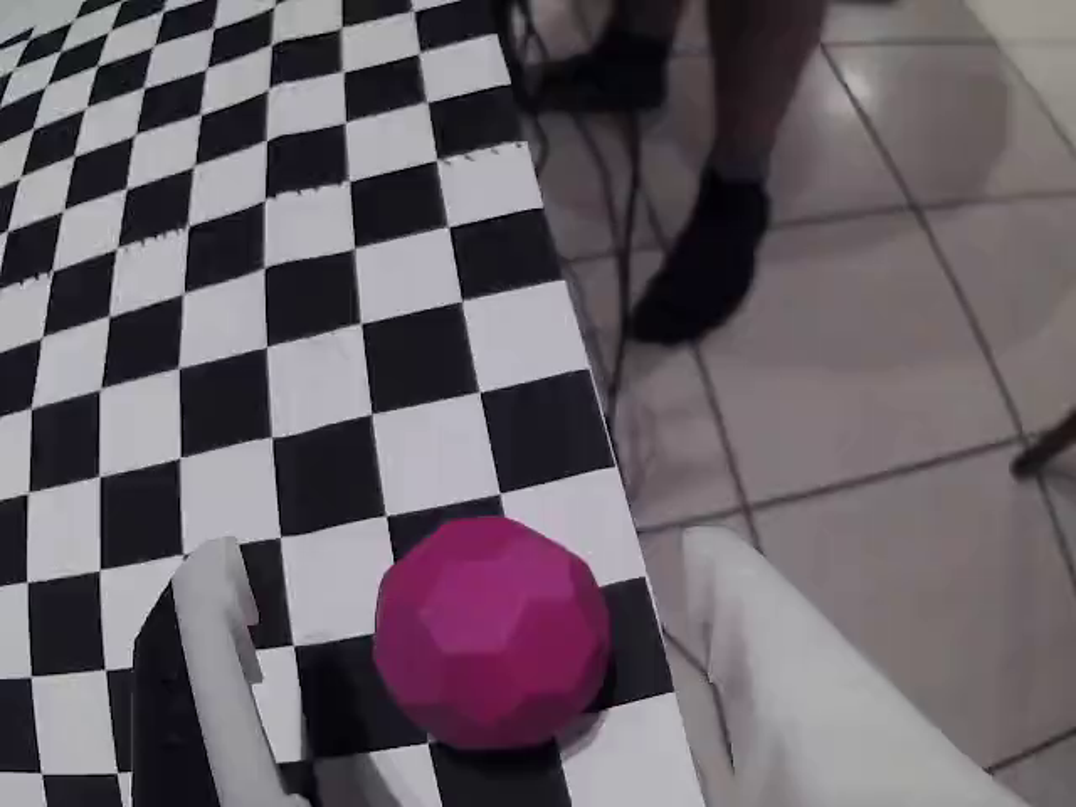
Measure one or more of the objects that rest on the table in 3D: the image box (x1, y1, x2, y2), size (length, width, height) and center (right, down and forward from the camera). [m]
pink faceted ball: [373, 518, 610, 750], [0.031, 0.030, 0.032], [-0.006, 0.035, 0.128] m

